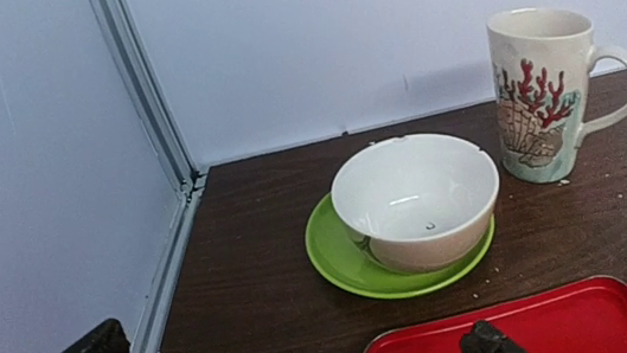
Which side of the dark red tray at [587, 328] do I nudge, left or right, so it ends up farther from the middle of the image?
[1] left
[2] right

[1] left

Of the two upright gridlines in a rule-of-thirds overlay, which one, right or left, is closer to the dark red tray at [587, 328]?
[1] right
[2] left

[1] right

